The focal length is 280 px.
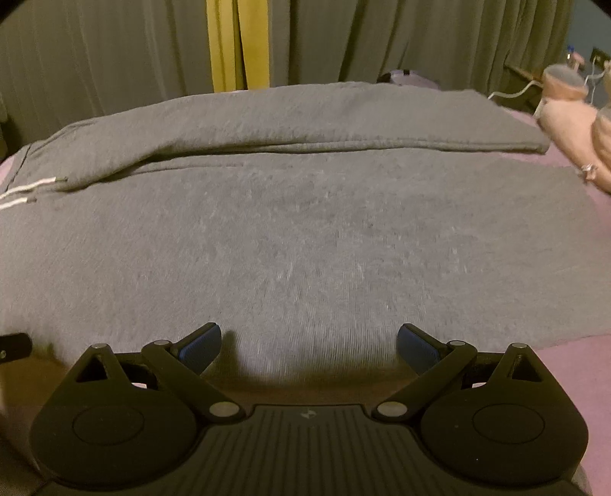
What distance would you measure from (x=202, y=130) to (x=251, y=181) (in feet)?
0.25

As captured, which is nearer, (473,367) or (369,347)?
(473,367)

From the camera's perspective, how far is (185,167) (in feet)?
0.83

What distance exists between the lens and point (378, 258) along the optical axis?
0.21 meters

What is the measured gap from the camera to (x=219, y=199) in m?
0.23

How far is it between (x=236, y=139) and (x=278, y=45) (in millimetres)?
933

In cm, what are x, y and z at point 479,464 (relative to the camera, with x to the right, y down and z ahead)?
(3.1, 3.8, 3.6)

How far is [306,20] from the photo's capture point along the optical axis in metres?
0.82

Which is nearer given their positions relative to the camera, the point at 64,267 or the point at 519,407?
the point at 519,407

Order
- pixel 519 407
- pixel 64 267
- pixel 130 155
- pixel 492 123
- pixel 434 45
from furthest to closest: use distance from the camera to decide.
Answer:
pixel 434 45 → pixel 492 123 → pixel 130 155 → pixel 64 267 → pixel 519 407

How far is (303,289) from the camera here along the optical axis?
0.611ft

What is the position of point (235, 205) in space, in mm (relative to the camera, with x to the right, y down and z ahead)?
(-63, -45, 231)

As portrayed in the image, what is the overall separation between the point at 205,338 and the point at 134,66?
48.85 inches

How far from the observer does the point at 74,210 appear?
22.4 centimetres

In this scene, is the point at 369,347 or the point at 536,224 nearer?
the point at 369,347

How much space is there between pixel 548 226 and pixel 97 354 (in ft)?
1.29

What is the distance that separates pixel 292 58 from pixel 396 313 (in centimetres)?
114.7

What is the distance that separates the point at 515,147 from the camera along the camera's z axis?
0.32 meters

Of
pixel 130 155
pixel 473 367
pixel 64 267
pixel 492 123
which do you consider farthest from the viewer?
pixel 492 123

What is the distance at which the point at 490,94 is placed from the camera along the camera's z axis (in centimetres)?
94.1

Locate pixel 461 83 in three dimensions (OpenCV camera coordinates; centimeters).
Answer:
(72.1, -84.6, 104.0)

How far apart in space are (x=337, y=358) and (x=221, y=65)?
3.810 feet

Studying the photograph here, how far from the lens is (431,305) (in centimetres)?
18.4
